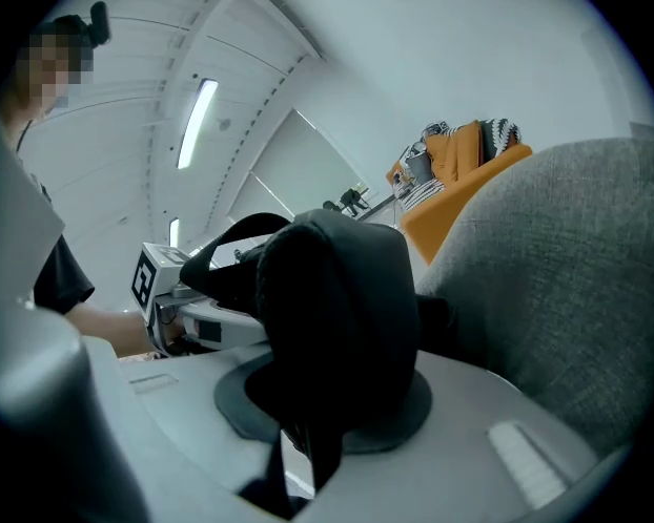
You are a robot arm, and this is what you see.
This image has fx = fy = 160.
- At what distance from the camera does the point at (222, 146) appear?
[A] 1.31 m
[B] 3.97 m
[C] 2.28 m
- [C] 2.28 m
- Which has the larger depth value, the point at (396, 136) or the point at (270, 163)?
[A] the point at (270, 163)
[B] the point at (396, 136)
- [A] the point at (270, 163)
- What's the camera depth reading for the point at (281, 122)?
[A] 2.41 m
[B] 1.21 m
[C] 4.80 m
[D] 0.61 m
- [A] 2.41 m
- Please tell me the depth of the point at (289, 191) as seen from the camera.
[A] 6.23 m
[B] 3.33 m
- [B] 3.33 m
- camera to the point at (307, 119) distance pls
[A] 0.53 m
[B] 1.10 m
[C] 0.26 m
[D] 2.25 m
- [D] 2.25 m
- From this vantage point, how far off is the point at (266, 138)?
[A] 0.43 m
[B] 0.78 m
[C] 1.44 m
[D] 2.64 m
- [D] 2.64 m
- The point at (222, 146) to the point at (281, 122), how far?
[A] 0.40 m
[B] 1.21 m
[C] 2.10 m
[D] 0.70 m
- [B] 1.21 m
